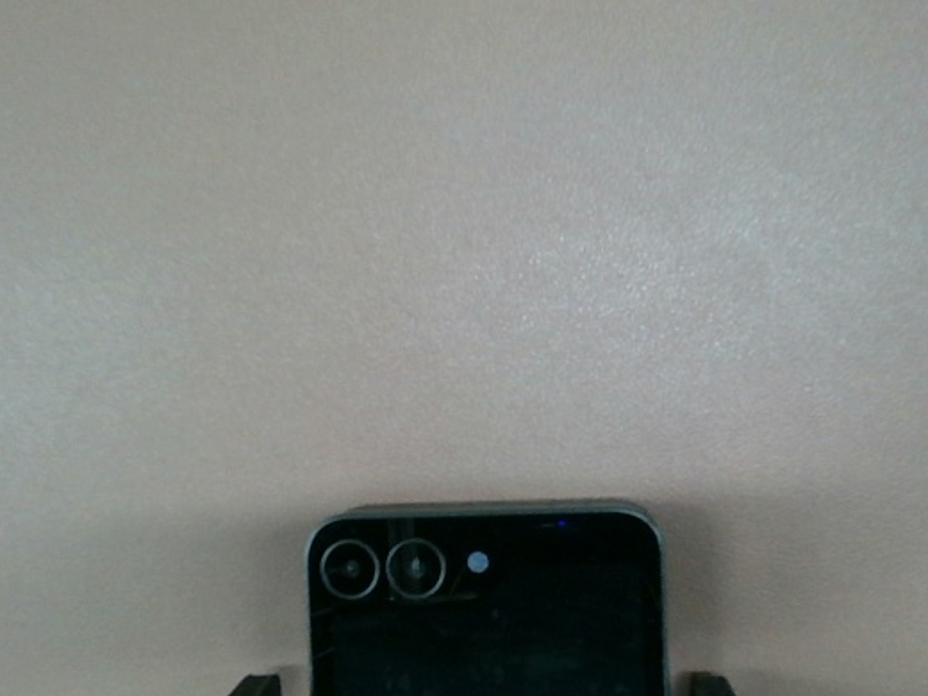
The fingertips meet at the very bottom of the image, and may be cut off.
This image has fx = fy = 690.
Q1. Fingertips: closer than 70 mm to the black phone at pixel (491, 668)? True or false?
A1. true

